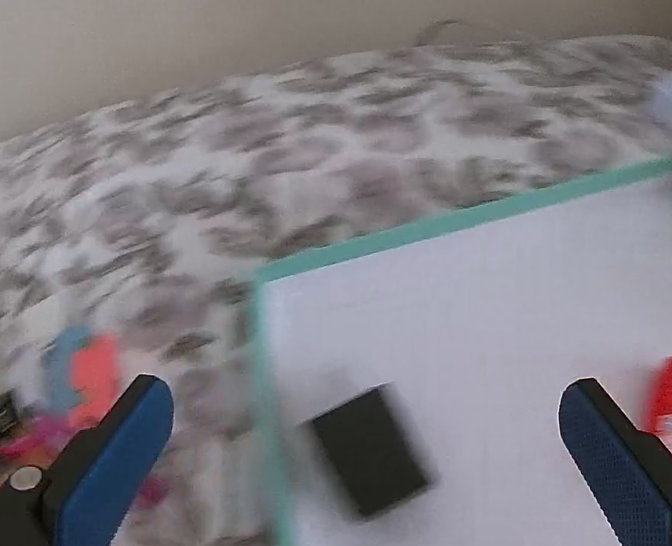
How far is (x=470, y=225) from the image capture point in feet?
0.85

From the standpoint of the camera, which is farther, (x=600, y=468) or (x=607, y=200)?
(x=607, y=200)

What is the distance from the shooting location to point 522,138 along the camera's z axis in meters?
0.32

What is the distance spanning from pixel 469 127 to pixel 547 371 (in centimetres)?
20.4

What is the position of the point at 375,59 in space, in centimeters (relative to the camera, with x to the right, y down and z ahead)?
(3.7, -20.9, 42.4)

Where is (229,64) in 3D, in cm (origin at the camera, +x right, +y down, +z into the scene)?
(-12.2, -23.2, 47.9)

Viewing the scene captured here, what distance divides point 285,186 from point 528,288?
7.17 inches

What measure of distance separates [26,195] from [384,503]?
0.47m

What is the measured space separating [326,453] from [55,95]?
1.899 feet

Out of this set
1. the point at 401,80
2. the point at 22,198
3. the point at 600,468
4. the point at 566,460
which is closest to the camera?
the point at 600,468

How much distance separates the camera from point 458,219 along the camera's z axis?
257mm

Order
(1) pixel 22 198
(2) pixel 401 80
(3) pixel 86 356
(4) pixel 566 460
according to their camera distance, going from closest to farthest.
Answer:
(4) pixel 566 460, (3) pixel 86 356, (2) pixel 401 80, (1) pixel 22 198

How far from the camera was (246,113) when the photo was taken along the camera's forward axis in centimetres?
41.1

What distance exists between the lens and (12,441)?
0.770ft

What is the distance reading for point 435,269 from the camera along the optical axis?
265 millimetres

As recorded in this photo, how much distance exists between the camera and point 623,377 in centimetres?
20.4

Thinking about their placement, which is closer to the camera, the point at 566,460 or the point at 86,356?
the point at 566,460

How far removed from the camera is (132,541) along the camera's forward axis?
208mm

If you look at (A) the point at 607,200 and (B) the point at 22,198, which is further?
(B) the point at 22,198

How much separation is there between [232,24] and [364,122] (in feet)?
0.70

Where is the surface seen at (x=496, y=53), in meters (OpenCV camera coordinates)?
(0.153, -0.211, 0.396)

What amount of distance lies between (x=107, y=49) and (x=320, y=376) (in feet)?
1.54

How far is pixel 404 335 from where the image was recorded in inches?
9.74
